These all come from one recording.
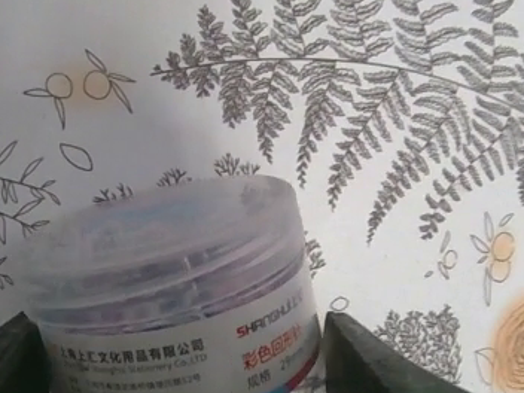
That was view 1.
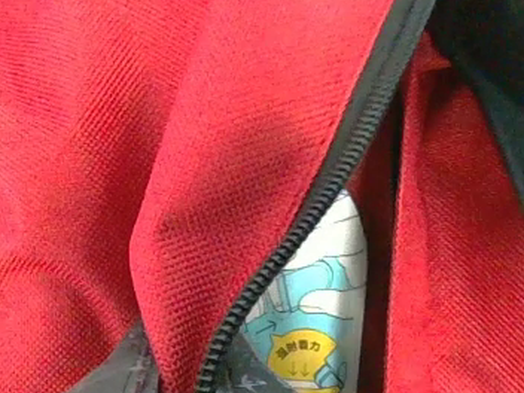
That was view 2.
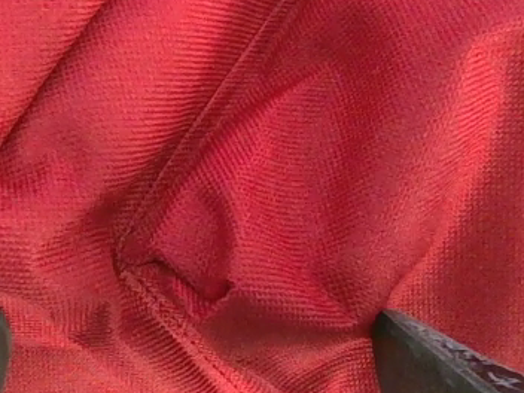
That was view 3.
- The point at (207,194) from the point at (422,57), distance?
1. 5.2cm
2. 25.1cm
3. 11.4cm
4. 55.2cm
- 1
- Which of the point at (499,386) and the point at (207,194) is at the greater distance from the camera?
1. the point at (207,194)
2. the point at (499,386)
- 1
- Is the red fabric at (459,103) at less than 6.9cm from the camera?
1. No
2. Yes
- 1
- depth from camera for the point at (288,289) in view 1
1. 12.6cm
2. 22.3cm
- 1
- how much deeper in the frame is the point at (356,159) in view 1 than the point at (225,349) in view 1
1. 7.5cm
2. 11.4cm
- 1
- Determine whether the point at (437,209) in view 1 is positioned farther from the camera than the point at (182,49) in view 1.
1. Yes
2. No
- 1
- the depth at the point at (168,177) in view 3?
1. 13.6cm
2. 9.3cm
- 1
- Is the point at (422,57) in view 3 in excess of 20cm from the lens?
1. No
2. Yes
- 1
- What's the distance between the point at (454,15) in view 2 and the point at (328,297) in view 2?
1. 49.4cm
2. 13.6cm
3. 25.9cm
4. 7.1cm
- 4
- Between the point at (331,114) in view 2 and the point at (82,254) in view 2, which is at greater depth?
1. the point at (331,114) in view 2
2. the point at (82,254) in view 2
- 2
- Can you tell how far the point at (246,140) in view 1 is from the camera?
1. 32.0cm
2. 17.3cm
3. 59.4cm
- 2
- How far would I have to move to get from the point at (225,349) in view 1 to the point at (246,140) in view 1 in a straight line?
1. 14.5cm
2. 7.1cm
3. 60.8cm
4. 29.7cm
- 2
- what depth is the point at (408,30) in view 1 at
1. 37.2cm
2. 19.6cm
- 2
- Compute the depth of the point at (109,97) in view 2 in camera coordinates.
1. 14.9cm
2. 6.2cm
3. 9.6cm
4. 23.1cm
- 1
